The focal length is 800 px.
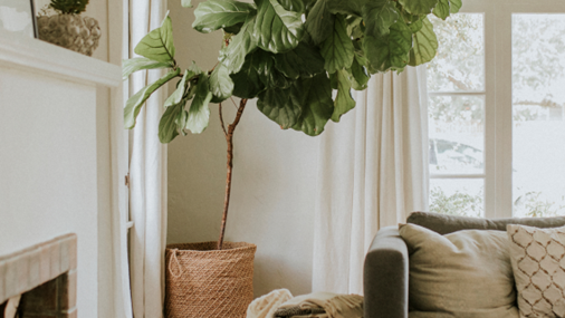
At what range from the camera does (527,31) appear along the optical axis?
4.62 meters

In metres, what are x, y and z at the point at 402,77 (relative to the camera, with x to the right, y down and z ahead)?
(0.64, -0.44, 4.29)

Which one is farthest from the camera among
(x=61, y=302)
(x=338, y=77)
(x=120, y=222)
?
(x=338, y=77)

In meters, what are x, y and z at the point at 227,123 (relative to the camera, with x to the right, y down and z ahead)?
(-0.31, -0.20, 4.50)

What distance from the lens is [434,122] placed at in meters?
4.63

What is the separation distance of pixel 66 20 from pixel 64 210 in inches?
20.0

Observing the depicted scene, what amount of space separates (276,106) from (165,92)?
1071 mm

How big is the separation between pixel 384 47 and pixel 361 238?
1406 mm

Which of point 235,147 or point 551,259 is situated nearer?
point 551,259

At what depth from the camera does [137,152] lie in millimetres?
4062

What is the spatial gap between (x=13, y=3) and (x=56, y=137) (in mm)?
387

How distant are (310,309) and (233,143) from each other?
1741 millimetres

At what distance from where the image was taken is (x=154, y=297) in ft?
13.3

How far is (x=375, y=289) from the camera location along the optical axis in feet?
9.02

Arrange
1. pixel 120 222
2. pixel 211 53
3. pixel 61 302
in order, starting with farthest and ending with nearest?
pixel 211 53 > pixel 120 222 > pixel 61 302

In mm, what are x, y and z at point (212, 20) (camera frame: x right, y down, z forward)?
(-304, -603, 3448)

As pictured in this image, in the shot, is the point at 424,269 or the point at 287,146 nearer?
the point at 424,269

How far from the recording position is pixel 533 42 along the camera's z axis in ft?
15.2

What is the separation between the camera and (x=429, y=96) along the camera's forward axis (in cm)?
461

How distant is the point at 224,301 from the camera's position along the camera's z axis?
398 cm

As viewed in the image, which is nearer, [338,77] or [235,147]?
[338,77]

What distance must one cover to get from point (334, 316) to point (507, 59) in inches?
91.1

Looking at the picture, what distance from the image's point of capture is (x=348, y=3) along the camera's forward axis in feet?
10.5
